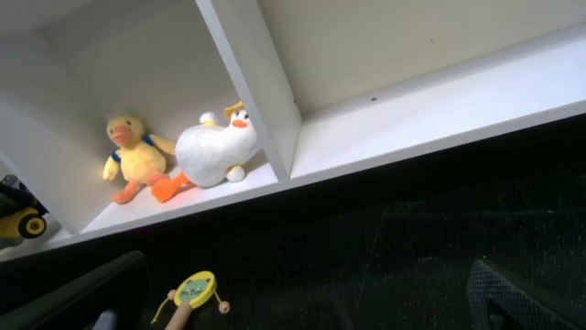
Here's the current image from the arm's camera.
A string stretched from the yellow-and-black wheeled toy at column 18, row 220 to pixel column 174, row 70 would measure 29.7 cm.
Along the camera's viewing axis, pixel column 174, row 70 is 43.2 cm out.
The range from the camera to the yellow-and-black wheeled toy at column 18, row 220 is 40.8 cm.
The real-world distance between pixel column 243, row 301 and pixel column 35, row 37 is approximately 45.1 cm.
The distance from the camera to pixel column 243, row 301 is 31.8 cm.
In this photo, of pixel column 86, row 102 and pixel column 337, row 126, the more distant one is pixel column 86, row 102.
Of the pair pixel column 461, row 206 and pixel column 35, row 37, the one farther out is pixel column 35, row 37.
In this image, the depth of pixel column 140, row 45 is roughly 41.9 cm.
